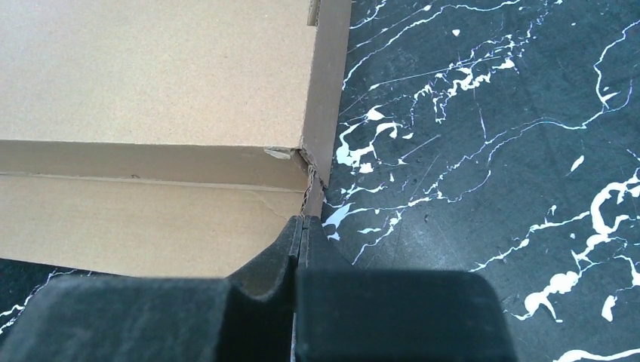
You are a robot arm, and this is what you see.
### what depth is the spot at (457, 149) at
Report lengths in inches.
7.1 in.

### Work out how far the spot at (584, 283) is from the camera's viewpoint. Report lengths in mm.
150 mm.

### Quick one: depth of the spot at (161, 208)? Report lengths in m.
0.200 m.

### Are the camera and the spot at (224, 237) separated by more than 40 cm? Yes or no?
No.

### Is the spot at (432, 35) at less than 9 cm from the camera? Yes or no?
No.

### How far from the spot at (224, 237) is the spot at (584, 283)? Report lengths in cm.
18.3 cm.

